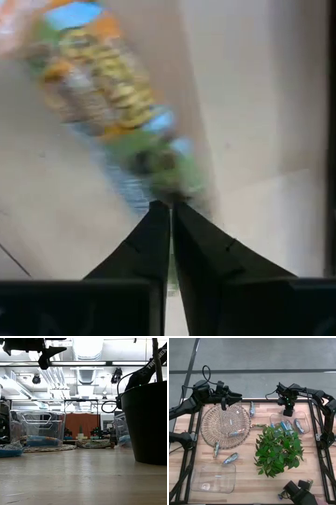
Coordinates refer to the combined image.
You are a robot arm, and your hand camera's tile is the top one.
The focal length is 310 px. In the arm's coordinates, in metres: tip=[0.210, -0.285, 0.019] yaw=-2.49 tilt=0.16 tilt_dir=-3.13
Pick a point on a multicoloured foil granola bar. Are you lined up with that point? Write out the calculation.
Multicoloured foil granola bar: at (95, 82)
Going straight down, the gripper lands at: (164, 182)
Error right in the image ≈ -0.026 m
Error up in the image ≈ 0.047 m
Image right, in the arm's axes = (cos(yaw), sin(yaw)) = (cos(-2.49), sin(-2.49)) = (-0.795, -0.606)
Image up, in the arm's axes = (-sin(yaw), cos(yaw)) = (0.606, -0.795)
Move = error right × image right + error up × image up = -0.026 × (-0.795, -0.606) + 0.047 × (0.606, -0.795) = (0.049, -0.022) m
Target = tip + move = (0.210, -0.285) + (0.049, -0.022) = (0.259, -0.307) m
Length of the move = √(0.049² + (-0.022)²) = 0.054 m
Lined up (within 0.02 m)? 0.054 ≥ 0.02, so no
